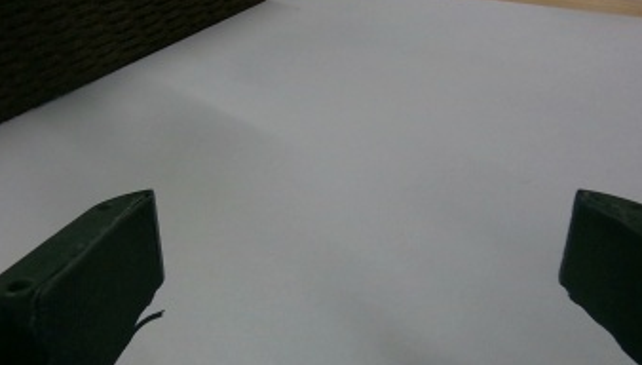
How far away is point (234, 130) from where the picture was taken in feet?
0.972

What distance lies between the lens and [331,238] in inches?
8.07

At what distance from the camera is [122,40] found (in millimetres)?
419

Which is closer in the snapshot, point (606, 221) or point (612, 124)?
point (606, 221)

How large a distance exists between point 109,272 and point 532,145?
0.225 metres

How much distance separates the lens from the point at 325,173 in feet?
0.796

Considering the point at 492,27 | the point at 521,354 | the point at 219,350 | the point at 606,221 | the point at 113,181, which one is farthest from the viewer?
the point at 492,27

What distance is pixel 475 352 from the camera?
152 mm

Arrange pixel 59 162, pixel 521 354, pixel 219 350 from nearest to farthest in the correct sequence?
pixel 521 354
pixel 219 350
pixel 59 162

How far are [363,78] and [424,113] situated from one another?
0.069 m

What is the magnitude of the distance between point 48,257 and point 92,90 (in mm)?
394

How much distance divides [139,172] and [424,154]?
186 millimetres

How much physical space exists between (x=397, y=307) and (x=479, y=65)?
211 millimetres

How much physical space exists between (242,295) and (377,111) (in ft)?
0.512

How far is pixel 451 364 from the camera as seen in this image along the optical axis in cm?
15.1

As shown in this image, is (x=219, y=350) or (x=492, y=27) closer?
(x=219, y=350)

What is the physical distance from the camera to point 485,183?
0.214 meters

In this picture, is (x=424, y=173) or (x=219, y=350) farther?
(x=424, y=173)

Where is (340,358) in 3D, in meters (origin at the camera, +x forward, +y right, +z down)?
(0.159, 0.008, 0.067)

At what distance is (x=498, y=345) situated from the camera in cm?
15.3

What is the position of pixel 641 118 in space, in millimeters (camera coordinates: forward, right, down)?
(230, 181, -36)

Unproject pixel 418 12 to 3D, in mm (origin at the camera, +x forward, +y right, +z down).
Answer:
(403, 97, -168)

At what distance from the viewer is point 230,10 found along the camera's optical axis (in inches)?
19.24
